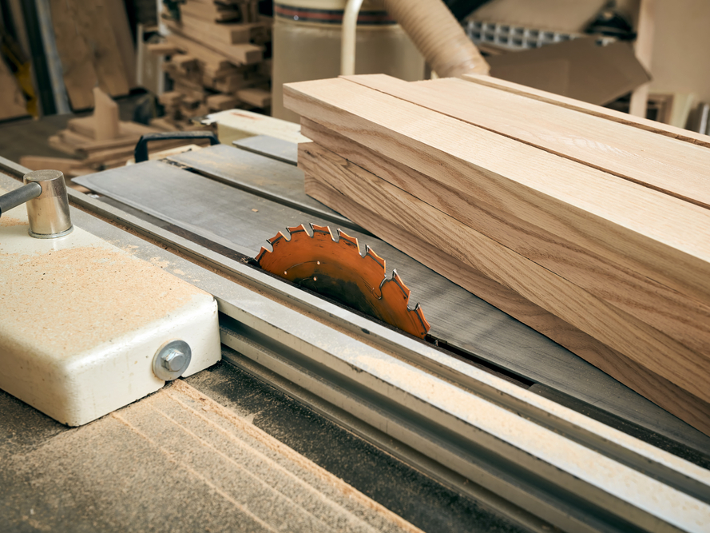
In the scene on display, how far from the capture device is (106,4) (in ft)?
20.6

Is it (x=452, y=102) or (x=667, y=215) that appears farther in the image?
(x=452, y=102)

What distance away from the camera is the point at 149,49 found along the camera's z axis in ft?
16.2

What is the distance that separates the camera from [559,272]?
0.91 meters

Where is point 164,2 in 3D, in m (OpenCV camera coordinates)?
(-1.66, -2.29, 5.04)

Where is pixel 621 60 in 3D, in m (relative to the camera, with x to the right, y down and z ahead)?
(1.66, -1.28, 3.58)

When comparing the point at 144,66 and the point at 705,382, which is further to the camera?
the point at 144,66

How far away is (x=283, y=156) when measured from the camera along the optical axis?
5.97 feet

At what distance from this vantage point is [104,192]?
59.5 inches

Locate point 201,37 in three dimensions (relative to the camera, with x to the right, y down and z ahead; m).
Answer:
(-1.22, -1.82, 4.62)

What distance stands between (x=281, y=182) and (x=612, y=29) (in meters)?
3.24

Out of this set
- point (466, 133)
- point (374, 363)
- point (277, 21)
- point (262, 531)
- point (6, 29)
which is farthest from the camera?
point (6, 29)

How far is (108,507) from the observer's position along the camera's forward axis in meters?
0.64

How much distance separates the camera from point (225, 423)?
0.77 meters

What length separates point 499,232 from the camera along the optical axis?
3.24 feet

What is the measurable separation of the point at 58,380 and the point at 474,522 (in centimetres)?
53

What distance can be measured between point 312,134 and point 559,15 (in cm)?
346

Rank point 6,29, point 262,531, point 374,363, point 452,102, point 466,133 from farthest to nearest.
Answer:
point 6,29 → point 452,102 → point 466,133 → point 374,363 → point 262,531

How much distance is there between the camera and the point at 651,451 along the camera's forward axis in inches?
25.6

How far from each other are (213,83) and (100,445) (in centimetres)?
437

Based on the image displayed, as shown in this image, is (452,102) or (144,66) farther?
(144,66)

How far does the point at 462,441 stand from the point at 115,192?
1.19 m

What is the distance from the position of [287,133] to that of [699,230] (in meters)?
1.58
